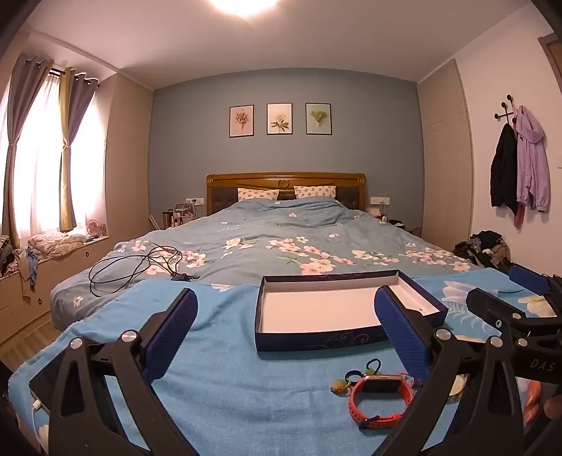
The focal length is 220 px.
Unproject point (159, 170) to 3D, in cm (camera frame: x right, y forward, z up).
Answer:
(-161.3, 253.2, 75.6)

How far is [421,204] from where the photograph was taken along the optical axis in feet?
7.82

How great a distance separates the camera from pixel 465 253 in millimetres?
1302

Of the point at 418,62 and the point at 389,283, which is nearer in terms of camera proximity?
the point at 389,283

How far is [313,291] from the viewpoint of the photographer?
1.398 feet

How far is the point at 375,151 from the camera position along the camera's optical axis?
2314 millimetres

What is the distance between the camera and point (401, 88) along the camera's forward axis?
211.5cm

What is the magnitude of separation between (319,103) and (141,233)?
274.1 centimetres

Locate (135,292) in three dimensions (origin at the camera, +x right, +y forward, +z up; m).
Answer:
(-0.305, 0.373, -0.135)

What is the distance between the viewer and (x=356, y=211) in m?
2.12

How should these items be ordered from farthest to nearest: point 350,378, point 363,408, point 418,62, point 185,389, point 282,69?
point 282,69, point 418,62, point 350,378, point 185,389, point 363,408

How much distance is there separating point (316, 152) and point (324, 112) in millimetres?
506

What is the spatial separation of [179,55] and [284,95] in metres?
1.34

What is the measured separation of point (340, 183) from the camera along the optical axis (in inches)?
90.91

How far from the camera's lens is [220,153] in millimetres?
2444

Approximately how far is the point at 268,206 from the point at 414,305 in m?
1.82

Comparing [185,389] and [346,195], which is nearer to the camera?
[185,389]

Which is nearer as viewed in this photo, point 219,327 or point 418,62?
point 219,327

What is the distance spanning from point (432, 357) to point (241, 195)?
234.8 cm

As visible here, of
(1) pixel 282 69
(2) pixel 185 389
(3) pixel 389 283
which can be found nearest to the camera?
(2) pixel 185 389

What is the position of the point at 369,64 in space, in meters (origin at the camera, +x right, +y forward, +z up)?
(1.026, 1.899, 1.928)

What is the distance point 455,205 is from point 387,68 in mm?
1788

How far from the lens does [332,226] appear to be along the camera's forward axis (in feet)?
5.08
